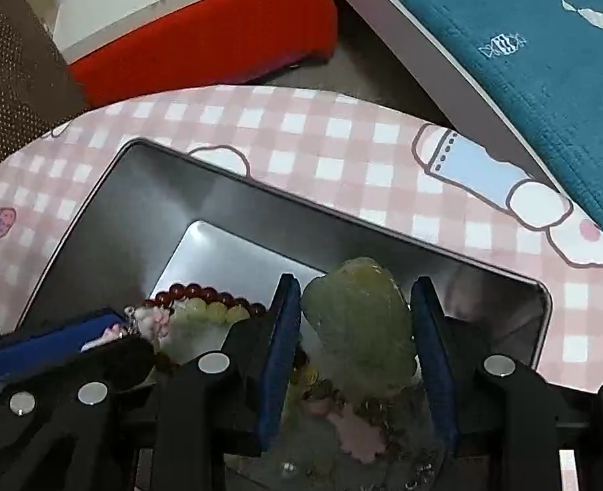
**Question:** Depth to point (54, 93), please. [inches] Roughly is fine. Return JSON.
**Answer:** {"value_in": 28}

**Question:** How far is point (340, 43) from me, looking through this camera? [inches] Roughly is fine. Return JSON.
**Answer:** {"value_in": 46}

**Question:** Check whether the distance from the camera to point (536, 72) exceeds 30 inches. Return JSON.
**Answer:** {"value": false}

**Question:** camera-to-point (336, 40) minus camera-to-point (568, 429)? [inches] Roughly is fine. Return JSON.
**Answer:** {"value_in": 40}

